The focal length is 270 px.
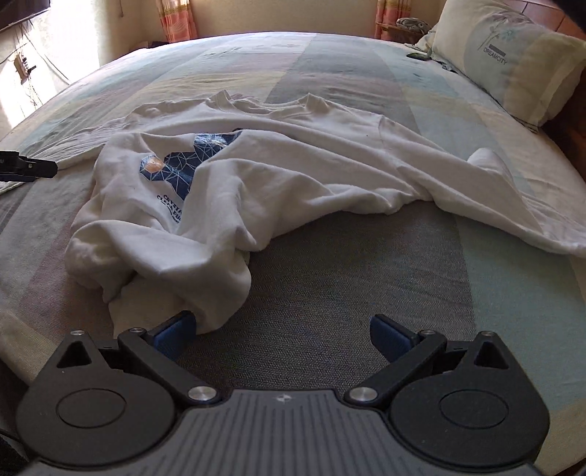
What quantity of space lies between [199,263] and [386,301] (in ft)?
0.420

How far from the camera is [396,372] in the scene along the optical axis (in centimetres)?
6.3

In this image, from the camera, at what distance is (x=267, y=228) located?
0.187 m

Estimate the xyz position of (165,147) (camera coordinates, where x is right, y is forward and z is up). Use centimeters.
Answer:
(-12.2, 24.7, 10.7)

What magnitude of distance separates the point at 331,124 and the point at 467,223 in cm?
20.3

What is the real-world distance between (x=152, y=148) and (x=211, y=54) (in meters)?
0.692

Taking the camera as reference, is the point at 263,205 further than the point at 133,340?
Yes

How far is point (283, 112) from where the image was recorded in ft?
1.134

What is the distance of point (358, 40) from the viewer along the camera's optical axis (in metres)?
0.937

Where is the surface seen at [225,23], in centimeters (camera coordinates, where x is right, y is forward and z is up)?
(-52.9, 178.1, 205.6)

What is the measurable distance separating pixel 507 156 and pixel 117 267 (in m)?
0.515

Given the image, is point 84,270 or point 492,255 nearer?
point 84,270

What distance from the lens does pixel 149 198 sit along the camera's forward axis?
0.199 meters

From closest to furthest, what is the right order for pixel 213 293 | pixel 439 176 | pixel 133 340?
pixel 133 340
pixel 213 293
pixel 439 176

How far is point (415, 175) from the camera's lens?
0.238m

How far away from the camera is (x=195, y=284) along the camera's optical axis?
122 millimetres

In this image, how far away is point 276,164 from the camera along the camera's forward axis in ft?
0.778

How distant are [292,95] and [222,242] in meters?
0.371

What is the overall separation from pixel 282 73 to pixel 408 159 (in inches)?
14.91

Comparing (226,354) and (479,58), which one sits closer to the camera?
(226,354)

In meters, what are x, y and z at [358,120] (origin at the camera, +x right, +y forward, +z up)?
(0.096, 0.314, 0.169)

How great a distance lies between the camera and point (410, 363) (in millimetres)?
66

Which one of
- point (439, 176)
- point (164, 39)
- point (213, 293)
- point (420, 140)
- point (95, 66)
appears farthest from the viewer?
point (164, 39)
